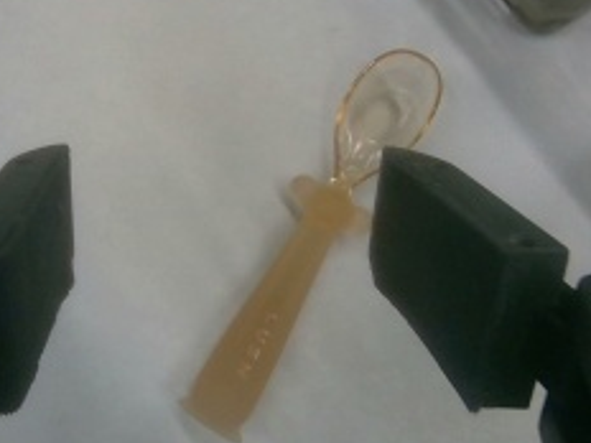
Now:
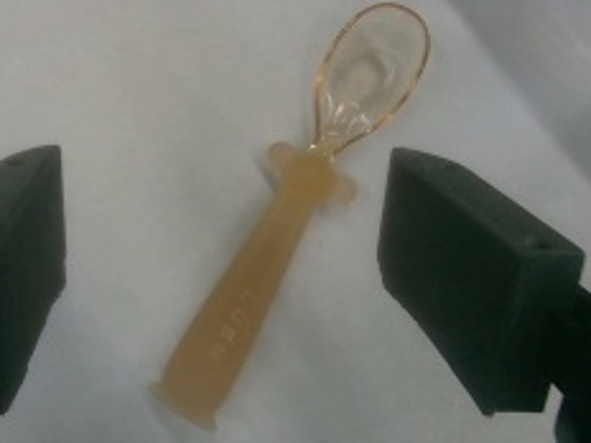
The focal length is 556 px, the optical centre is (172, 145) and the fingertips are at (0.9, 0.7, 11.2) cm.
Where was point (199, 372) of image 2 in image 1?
[226, 389]
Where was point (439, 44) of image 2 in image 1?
[450, 86]
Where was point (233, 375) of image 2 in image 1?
[257, 392]
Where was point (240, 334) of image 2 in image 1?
[265, 353]
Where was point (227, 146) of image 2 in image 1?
[252, 177]
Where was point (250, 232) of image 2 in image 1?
[274, 258]
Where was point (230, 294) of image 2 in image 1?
[256, 315]
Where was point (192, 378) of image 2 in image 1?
[219, 393]
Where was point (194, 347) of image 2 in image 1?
[222, 365]
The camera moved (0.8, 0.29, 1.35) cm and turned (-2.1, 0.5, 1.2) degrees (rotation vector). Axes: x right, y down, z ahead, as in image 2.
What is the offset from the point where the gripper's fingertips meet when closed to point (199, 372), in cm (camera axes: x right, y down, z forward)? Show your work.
Match in image 1: (226, 389)
Lens distortion: small
With the camera's turn undone = (226, 389) rotated by (2.1, -0.5, -1.2) degrees = (225, 364)
Parallax in x = 225 - 199 = 26 px
Pixels from centre = 225 - 172 = 53 px
Depth = (focal length * move right - pixels from centre * move ahead) / parallax = (556 * 0.8 - 53 * 1.35) / 26 = (444.8 - 71.55) / 26 = 373.25 / 26 = 14.4 cm
Right of the camera = (x - centre x) * depth / focal length = (199 - 172) * 14.4 / 556 = 0.7 cm
Down from the camera = (y - centre y) * depth / focal length = (372 - 145) * 14.4 / 556 = 5.9 cm
From the fingertips = (right, down, depth) - fingertips = (0.7, 5.9, 14.4) - (0.9, 0.7, 11.2) = (-0.2, 5.2, 3.2) cm
Between the fingers? no
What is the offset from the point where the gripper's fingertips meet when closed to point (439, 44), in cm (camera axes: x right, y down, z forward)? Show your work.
Match in image 1: (450, 86)
Lens distortion: small
With the camera's turn undone = (450, 86) rotated by (2.1, -0.5, -1.2) degrees = (444, 60)
Parallax in y = 60 - 44 = 16 px
Pixels from centre = 60 - 145 = -85 px
Depth = (focal length * move down - pixels from centre * move ahead) / parallax = (556 * 0.29 - (-85) * 1.35) / 16 = (161.24 - (-114.75)) / 16 = 275.99 / 16 = 17.2 cm
Right of the camera = (x - centre x) * depth / focal length = (439 - 172) * 17.2 / 556 = 8.3 cm
Down from the camera = (y - centre y) * depth / focal length = (44 - 145) * 17.2 / 556 = -3.1 cm
From the fingertips = (right, down, depth) - fingertips = (8.3, -3.1, 17.2) - (0.9, 0.7, 11.2) = (7.4, -3.8, 6.0) cm
Between the fingers? no
